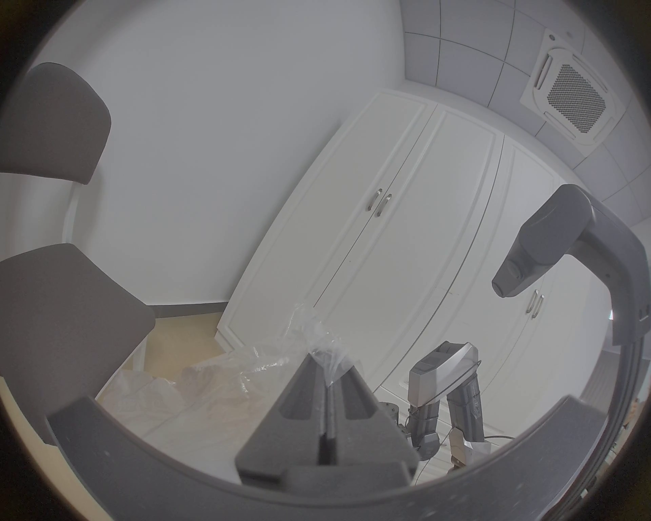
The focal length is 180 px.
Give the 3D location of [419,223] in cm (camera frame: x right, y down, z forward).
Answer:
(36.6, -14.6, 61.5)

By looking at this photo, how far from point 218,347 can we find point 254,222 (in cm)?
75.1

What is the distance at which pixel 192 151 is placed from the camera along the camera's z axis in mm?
490

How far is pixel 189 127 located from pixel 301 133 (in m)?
0.603

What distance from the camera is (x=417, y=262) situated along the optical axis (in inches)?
23.72

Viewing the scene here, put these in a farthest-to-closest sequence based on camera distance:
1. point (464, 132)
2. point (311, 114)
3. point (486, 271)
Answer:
1. point (311, 114)
2. point (464, 132)
3. point (486, 271)

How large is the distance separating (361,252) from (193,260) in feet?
2.637

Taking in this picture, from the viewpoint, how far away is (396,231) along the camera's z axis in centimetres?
64.2

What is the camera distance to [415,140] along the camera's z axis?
65.0 cm

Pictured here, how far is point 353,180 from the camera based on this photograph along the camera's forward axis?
28.48 inches

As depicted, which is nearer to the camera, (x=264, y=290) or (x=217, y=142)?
(x=217, y=142)

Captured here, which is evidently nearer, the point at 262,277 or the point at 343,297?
the point at 343,297

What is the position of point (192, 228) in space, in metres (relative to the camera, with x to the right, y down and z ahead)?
(-0.596, -0.148, 0.667)

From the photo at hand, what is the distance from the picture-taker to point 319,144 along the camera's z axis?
1020mm

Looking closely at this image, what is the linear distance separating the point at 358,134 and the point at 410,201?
17.59 inches

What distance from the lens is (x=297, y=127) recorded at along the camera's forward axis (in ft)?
2.624

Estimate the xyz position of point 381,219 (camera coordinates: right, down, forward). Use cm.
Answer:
(22.5, -16.4, 66.5)

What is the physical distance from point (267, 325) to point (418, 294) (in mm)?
649

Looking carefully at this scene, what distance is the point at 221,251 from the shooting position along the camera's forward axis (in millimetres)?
882

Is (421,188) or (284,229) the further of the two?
(284,229)

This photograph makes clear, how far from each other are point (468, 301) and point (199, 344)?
124.8cm

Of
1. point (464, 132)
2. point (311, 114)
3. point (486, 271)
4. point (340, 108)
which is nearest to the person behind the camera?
point (486, 271)

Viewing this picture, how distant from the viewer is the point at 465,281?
53.1 centimetres
